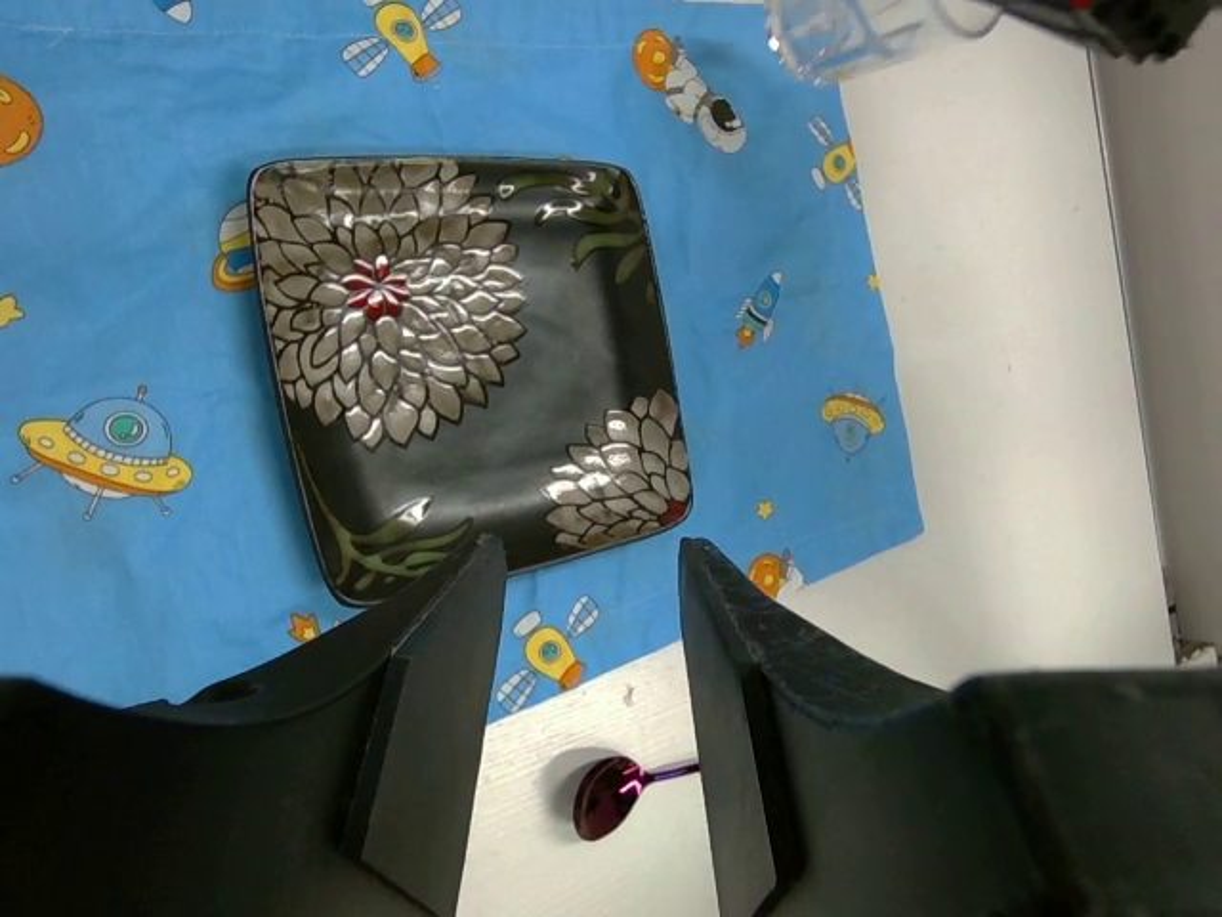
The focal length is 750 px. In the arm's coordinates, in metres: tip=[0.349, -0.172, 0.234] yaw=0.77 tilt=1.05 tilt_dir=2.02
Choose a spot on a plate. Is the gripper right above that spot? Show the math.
Plate: pixel (464, 319)
Where the gripper would land: (383, 539)
Gap right in the picture ≈ 0.036 m
Gap up in the picture ≈ 0.103 m
Picture right, in the arm's axes = (cos(yaw), sin(yaw)) = (cos(0.77), sin(0.77)) = (0.718, 0.696)
Picture up, in the arm's axes = (-sin(yaw), cos(yaw)) = (-0.696, 0.718)
Move = gap right × picture right + gap up × picture up = 0.036 × (0.718, 0.696) + 0.103 × (-0.696, 0.718) = (-0.046, 0.099) m
New position = tip + move = (0.349, -0.172) + (-0.046, 0.099) = (0.303, -0.073) m
Distance to move = √((-0.046)² + 0.099²) = 0.109 m
Lined up (within 0.02 m)? 0.109 ≥ 0.02, so no
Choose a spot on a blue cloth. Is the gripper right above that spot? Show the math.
Blue cloth: pixel (163, 96)
Where the gripper would land: (383, 539)
Gap right in the picture ≈ -0.091 m
Gap up in the picture ≈ 0.183 m
Picture right, in the arm's axes = (cos(yaw), sin(yaw)) = (cos(0.77), sin(0.77)) = (0.718, 0.696)
Picture up, in the arm's axes = (-sin(yaw), cos(yaw)) = (-0.696, 0.718)
Move = gap right × picture right + gap up × picture up = -0.091 × (0.718, 0.696) + 0.183 × (-0.696, 0.718) = (-0.193, 0.068) m
New position = tip + move = (0.349, -0.172) + (-0.193, 0.068) = (0.156, -0.104) m
Distance to move = √((-0.193)² + 0.068²) = 0.205 m
Lined up (within 0.02 m)? 0.205 ≥ 0.02, so no
